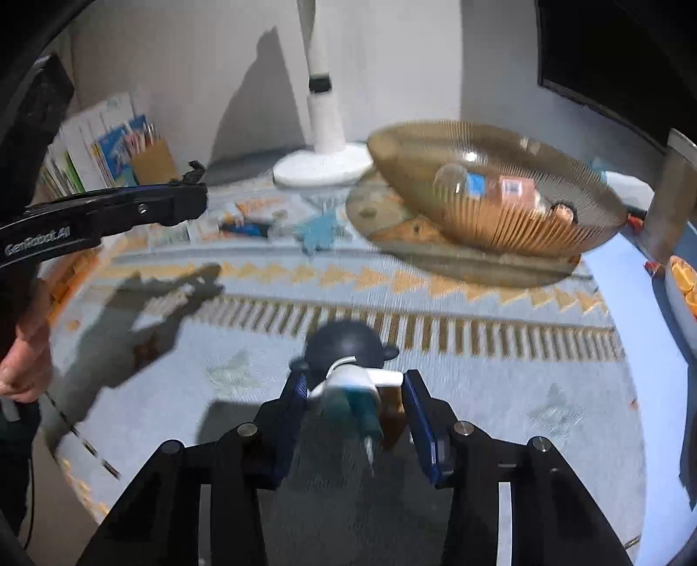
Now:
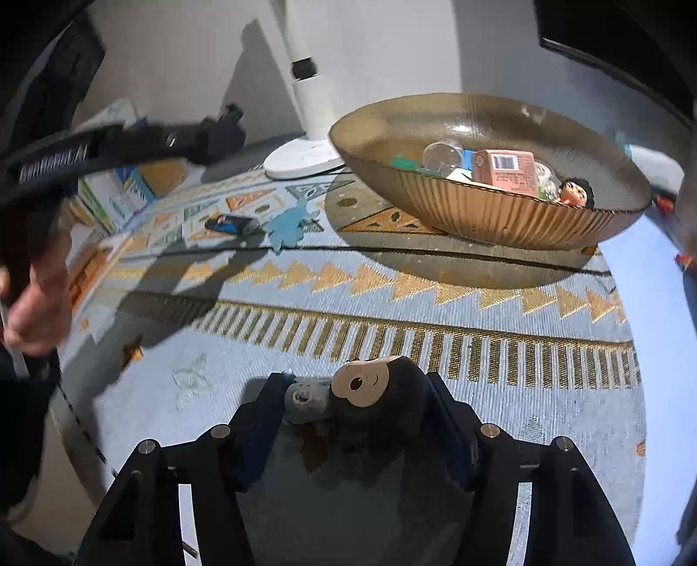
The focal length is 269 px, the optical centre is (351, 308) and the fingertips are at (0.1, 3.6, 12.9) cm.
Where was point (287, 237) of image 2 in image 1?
[322, 241]
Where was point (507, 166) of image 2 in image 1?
[514, 190]
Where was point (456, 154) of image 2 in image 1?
[463, 177]
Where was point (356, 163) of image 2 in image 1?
[392, 176]
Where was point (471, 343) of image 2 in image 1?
[499, 331]
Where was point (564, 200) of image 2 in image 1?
[556, 219]
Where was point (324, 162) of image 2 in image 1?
[337, 175]
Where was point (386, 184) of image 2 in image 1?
[420, 197]
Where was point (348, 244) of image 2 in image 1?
[380, 249]
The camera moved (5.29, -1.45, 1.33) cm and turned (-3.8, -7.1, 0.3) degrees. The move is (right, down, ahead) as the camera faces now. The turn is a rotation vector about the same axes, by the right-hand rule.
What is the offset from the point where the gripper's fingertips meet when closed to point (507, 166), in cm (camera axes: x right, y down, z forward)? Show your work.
Match in image 1: (514, 190)
Lens distortion: too large to triangulate
Estimated depth ≈ 14.5 cm
Right of the camera ≈ 10.9 cm
Down from the camera ≈ -9.9 cm
From the fingertips = (right, down, depth) − fingertips = (10.9, -9.9, 14.5) − (0.1, 3.6, 12.9) = (10.8, -13.5, 1.6) cm
Between the fingers? no
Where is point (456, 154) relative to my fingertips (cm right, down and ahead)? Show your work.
Match in image 1: (463, 177)
Lens distortion: too large to triangulate
Estimated depth ≈ 21.1 cm
Right of the camera ≈ 10.0 cm
Down from the camera ≈ -14.6 cm
From the fingertips = (right, down, depth) − fingertips = (10.0, -14.6, 21.1) − (0.1, 3.6, 12.9) = (9.9, -18.2, 8.2) cm
Between the fingers? no
